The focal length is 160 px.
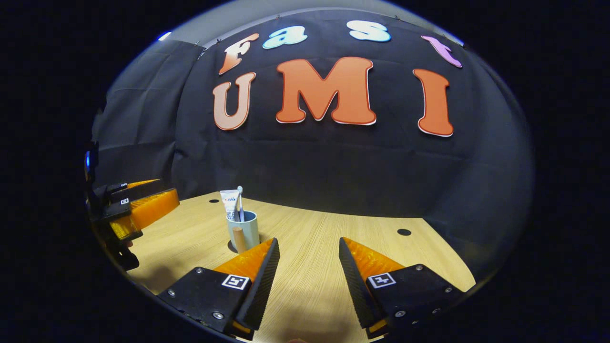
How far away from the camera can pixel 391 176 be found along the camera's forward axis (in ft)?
1.354

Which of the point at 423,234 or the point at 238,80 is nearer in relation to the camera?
the point at 423,234

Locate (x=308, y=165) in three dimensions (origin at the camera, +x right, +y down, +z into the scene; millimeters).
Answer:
(6, -39, 483)

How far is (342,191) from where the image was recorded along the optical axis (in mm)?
478

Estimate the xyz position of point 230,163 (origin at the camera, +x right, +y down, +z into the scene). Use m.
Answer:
(-0.309, -0.059, 0.573)

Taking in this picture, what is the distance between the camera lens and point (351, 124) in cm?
40.8

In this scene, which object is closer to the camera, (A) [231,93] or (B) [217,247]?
(B) [217,247]

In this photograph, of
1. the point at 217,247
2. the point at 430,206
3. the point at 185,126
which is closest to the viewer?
the point at 217,247

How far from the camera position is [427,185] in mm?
382

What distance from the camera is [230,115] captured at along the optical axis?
52.5 centimetres

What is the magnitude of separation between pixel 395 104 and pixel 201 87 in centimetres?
80.1

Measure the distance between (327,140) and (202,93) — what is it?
0.645 metres

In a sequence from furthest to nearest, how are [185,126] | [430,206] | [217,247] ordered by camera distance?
1. [185,126]
2. [430,206]
3. [217,247]

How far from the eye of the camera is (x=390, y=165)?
40.5 centimetres

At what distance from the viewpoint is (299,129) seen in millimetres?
460

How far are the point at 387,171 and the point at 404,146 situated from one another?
0.333 ft

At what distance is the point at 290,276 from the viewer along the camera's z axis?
24.2cm

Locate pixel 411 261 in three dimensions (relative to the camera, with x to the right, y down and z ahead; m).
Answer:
(0.252, 0.233, 0.247)

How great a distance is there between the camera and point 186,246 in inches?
10.17

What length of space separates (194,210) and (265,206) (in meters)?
0.300

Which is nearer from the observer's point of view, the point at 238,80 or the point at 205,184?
the point at 238,80

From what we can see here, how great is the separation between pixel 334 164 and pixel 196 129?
631 millimetres

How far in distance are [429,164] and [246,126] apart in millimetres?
650
